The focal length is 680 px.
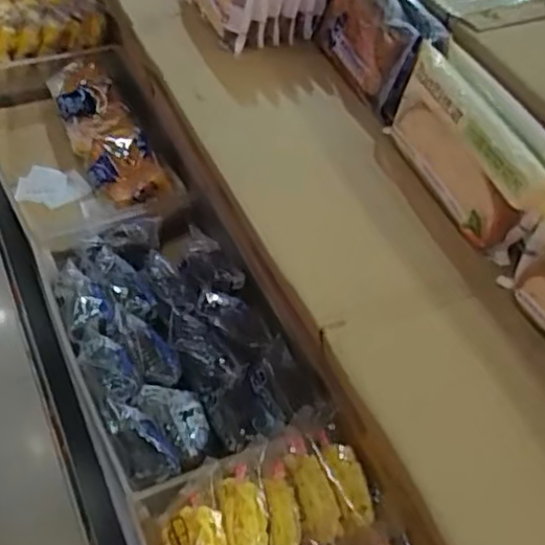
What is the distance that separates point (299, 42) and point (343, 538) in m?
0.524

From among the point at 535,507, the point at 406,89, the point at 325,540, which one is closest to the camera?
the point at 535,507

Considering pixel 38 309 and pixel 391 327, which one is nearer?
pixel 391 327

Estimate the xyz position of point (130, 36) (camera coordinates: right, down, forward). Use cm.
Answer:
(-16.7, -27.4, 79.2)

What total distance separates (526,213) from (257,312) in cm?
25.4

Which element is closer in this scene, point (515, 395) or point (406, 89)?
point (515, 395)

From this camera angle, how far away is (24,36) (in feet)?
2.971

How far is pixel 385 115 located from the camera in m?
0.695

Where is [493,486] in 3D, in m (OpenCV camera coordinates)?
(0.158, 0.156, 0.506)

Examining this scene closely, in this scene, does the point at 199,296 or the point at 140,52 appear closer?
the point at 199,296

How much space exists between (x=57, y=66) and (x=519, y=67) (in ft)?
1.939

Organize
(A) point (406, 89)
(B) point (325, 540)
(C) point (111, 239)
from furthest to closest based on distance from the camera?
(C) point (111, 239)
(A) point (406, 89)
(B) point (325, 540)

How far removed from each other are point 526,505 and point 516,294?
166mm

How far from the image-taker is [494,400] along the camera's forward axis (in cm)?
52.7

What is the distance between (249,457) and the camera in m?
0.558

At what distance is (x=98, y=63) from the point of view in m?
0.930

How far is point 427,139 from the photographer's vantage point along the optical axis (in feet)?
2.106

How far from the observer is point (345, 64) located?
2.412ft

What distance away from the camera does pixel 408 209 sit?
2.158 feet

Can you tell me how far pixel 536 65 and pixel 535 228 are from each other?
0.174m

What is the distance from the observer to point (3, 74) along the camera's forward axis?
0.904m

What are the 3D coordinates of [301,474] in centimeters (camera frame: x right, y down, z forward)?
(2.3, 16.9, 56.6)

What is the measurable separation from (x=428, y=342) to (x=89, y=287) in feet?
1.113
